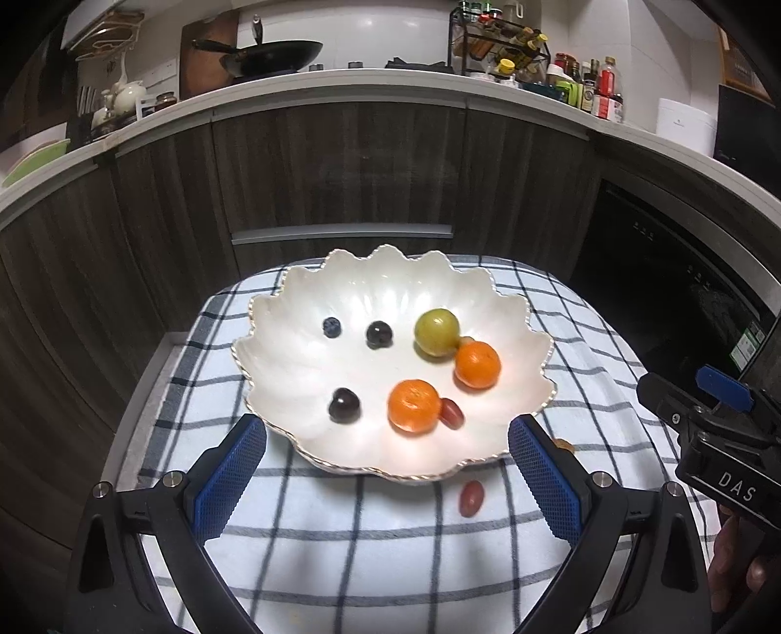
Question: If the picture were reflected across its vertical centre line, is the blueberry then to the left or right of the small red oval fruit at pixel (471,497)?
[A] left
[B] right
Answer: [B] right

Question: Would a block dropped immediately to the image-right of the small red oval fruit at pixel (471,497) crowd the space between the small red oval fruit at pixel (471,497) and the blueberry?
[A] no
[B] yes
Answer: [A] no

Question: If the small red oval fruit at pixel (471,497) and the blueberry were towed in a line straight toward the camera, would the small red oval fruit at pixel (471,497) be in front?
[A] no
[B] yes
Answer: [B] yes

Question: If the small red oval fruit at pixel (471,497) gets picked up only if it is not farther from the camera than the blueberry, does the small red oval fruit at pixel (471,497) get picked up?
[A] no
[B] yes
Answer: [B] yes

